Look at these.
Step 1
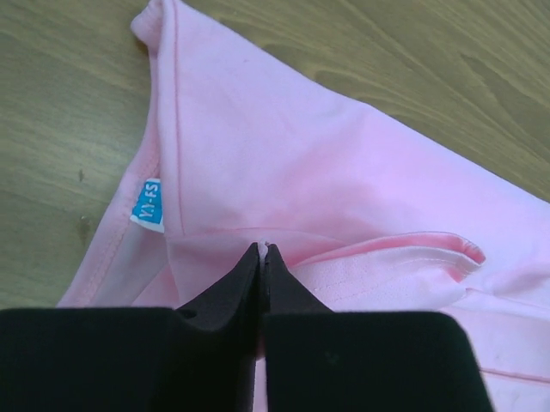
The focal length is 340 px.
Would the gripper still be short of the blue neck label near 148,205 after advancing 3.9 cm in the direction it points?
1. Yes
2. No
2
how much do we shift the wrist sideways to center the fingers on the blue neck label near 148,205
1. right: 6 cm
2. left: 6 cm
2
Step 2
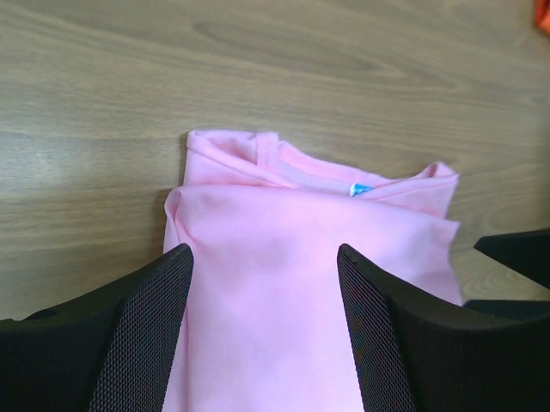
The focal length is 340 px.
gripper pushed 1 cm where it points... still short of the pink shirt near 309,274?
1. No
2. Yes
2
